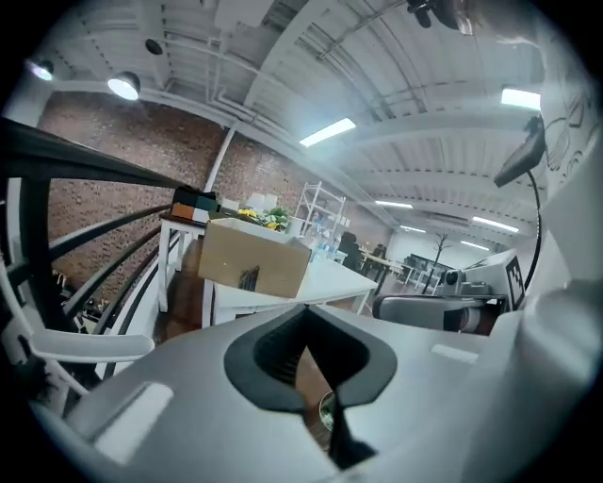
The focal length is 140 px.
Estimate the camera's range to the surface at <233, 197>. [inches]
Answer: 101 inches.
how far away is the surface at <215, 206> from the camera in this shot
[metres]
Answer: 0.74 metres.
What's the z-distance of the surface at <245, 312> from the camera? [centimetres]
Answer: 30 centimetres.
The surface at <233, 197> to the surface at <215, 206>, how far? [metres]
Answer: 2.10 metres.
